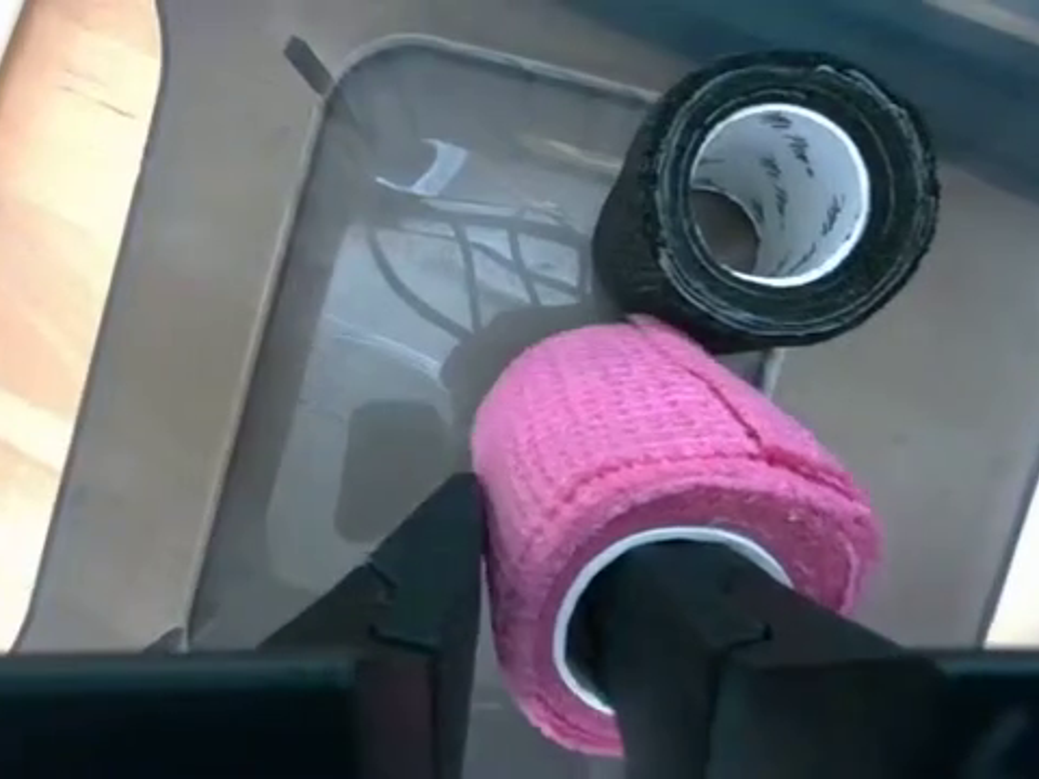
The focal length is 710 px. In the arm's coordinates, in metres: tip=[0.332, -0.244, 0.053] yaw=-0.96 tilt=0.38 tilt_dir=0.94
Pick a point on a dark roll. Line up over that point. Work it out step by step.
Dark roll: pixel (778, 195)
Spot straight below the gripper: (536, 505)
Offset right in the picture ≈ 0.045 m
Offset up in the picture ≈ 0.055 m
Picture right, in the arm's axes = (cos(yaw), sin(yaw)) = (cos(-0.96), sin(-0.96)) = (0.574, -0.819)
Picture up, in the arm's axes = (-sin(yaw), cos(yaw)) = (0.819, 0.574)
Move = offset right × picture right + offset up × picture up = 0.045 × (0.574, -0.819) + 0.055 × (0.819, 0.574) = (0.071, -0.005) m
Target = tip + move = (0.332, -0.244) + (0.071, -0.005) = (0.403, -0.249) m
Distance to move = √(0.071² + (-0.005)²) = 0.071 m
Already lined up (within 0.02 m)? 0.071 ≥ 0.02, so no
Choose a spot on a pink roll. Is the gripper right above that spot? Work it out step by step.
Pink roll: pixel (665, 509)
Spot straight below the gripper: (536, 505)
Offset right in the picture ≈ 0.015 m
Offset up in the picture ≈ 0.004 m
Picture right, in the arm's axes = (cos(yaw), sin(yaw)) = (cos(-0.96), sin(-0.96)) = (0.574, -0.819)
Picture up, in the arm's axes = (-sin(yaw), cos(yaw)) = (0.819, 0.574)
Move = offset right × picture right + offset up × picture up = 0.015 × (0.574, -0.819) + 0.004 × (0.819, 0.574) = (0.012, -0.010) m
Target = tip + move = (0.332, -0.244) + (0.012, -0.010) = (0.344, -0.254) m
Distance to move = √(0.012² + (-0.010)²) = 0.016 m
Lined up (within 0.02 m)? 0.016 < 0.02, so yes
